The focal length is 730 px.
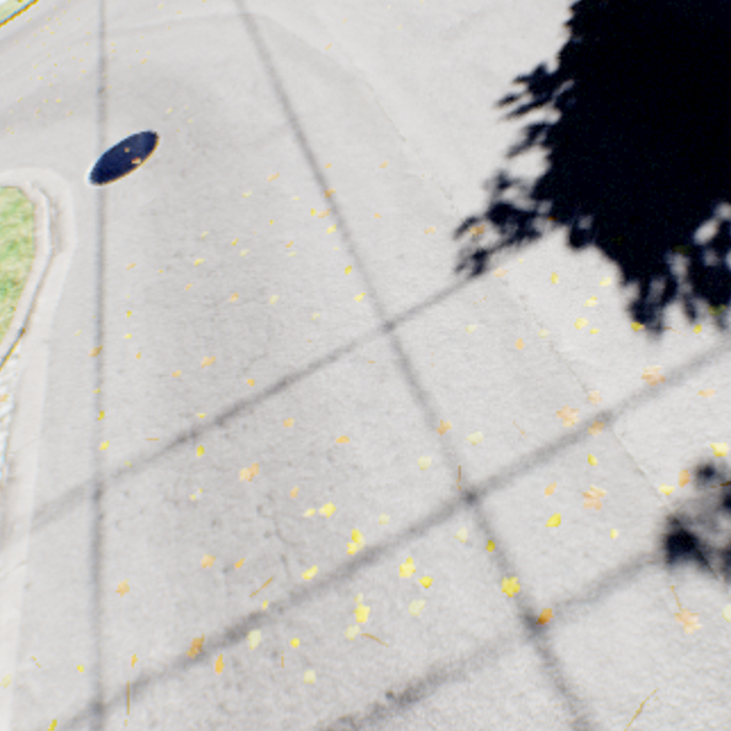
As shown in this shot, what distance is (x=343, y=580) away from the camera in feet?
15.6

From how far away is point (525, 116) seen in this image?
682 centimetres

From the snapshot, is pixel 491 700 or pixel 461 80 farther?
pixel 461 80

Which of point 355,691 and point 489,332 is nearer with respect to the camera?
point 355,691

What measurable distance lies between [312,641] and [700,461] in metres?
2.55

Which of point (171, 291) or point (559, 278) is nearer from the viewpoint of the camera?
point (559, 278)

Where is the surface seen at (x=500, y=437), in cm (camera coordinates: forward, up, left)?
(481, -46, -92)

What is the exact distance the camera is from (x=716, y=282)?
15.4ft

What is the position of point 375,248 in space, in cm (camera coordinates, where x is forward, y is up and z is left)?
(663, 109, -12)

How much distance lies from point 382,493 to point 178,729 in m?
1.79

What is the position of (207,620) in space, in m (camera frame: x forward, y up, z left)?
(5.06, -1.63, 0.98)

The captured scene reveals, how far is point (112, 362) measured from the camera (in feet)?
24.3

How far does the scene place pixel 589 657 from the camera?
149 inches

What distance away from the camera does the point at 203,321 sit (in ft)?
23.5

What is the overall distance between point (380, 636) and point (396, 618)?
0.43ft

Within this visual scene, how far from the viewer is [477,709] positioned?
391cm

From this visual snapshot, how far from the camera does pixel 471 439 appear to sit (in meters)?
4.90

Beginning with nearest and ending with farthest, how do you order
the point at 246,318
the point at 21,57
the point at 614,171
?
the point at 614,171 → the point at 246,318 → the point at 21,57

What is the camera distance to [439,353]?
5503 mm

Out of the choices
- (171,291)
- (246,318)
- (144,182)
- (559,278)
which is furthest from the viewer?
(144,182)

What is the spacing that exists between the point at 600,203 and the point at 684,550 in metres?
2.96

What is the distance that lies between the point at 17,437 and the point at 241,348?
2.38 meters

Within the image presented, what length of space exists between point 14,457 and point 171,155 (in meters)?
4.51
